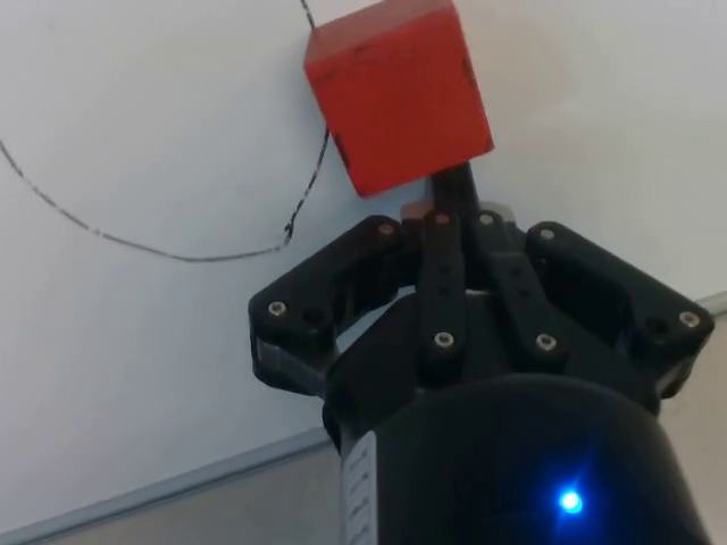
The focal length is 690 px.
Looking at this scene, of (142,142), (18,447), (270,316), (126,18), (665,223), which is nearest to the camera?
(270,316)

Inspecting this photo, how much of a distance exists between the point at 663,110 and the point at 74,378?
0.962 ft

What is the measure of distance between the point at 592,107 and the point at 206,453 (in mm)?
258

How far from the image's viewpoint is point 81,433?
0.363 m

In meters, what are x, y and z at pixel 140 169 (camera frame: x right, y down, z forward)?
(-0.092, -0.047, 0.282)

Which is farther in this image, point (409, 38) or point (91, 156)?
point (91, 156)

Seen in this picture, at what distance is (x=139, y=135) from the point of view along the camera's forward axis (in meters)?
0.275

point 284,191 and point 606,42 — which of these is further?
point 284,191

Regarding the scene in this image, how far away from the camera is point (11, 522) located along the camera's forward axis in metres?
0.402

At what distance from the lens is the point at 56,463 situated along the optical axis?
0.375 metres

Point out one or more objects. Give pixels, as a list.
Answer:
- cube (398, 91)

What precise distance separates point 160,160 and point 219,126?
0.029 m

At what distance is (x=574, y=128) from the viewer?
0.278 meters

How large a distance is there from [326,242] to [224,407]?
111 mm

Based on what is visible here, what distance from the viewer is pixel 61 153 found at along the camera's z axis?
278mm

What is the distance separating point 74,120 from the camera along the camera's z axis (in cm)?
27.1

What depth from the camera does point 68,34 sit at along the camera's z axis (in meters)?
0.254

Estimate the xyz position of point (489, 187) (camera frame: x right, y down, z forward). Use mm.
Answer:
(52, -41, 292)
